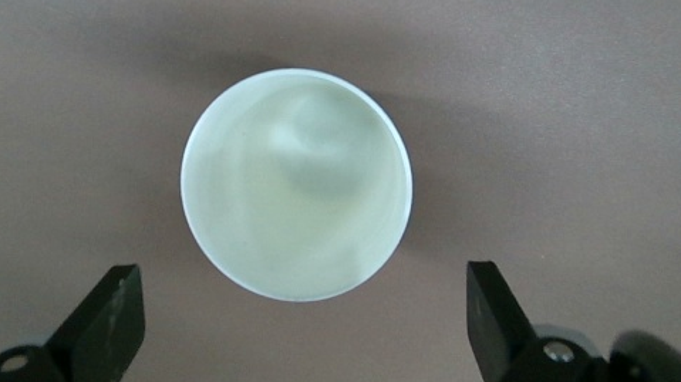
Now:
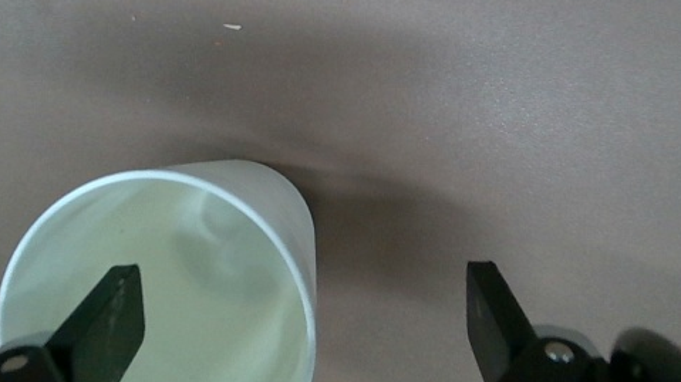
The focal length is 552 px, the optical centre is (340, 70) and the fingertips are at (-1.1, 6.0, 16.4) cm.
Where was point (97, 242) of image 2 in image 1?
[233, 137]
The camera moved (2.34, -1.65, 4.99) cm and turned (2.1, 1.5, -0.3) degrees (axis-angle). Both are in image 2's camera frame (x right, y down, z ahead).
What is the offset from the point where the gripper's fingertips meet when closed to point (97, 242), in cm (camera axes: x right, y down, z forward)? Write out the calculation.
In image 1: (233, 137)
Lens distortion: small
Corrected for the turn = (233, 137) rotated by (-2.1, -1.5, 0.3) degrees = (217, 157)
Shift in x = 217 - 97 = 120 px
Pixels from centre = 217 - 340 = -123 px
Depth = (focal length × move right - pixels from centre × move ahead) / shift = (552 × 2.34 - (-123) × 4.99) / 120 = (1291.68 - (-613.77)) / 120 = 1905.45 / 120 = 15.9 cm
Right of the camera = (x - centre x) × depth / focal length = (97 - 340) × 15.9 / 552 = -7.0 cm
Down from the camera = (y - centre y) × depth / focal length = (242 - 70) × 15.9 / 552 = 5.0 cm
From the fingertips = (right, down, depth) - fingertips = (-7.0, 5.0, 15.9) - (-1.1, 6.0, 16.4) = (-5.9, -1.0, -0.5) cm
If I closed now, would that point be between the fingertips? no
